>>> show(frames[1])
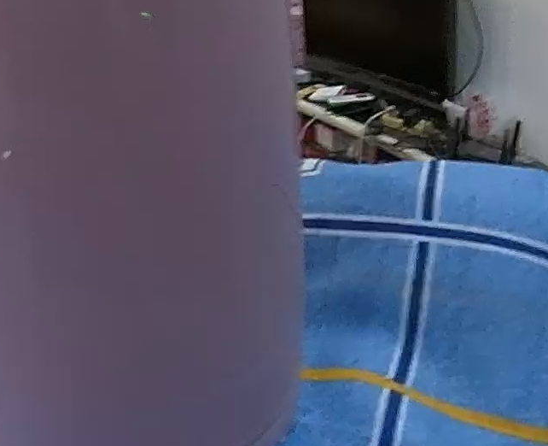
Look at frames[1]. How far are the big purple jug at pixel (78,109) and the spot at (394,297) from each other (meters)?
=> 0.170 meters
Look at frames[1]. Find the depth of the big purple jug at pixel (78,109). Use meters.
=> 0.099 meters
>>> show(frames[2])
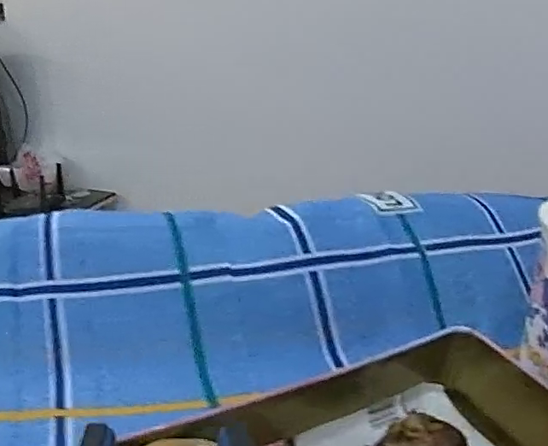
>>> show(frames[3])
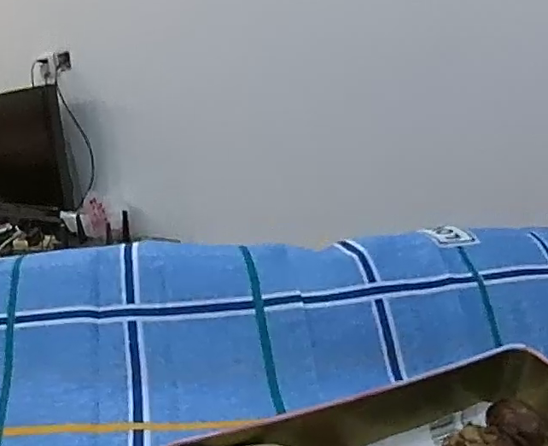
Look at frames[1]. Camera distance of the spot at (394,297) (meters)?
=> 0.230 meters
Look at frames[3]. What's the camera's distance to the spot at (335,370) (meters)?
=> 0.299 meters
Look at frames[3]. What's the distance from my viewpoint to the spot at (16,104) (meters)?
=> 1.640 meters
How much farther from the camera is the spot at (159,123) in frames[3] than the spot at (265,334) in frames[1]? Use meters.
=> 1.409 meters
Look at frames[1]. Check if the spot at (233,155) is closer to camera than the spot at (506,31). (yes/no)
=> Yes
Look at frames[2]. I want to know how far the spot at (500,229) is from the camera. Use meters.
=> 0.363 meters
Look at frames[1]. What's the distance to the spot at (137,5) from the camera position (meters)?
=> 0.095 meters
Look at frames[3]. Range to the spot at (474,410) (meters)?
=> 0.255 meters
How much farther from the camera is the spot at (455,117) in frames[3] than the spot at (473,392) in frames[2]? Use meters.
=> 0.911 meters
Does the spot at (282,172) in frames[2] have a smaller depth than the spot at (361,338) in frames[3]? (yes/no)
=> No
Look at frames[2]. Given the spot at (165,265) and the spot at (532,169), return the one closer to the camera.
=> The spot at (165,265)
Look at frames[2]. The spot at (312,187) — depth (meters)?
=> 1.332 meters
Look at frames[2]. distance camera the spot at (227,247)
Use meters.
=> 0.314 meters
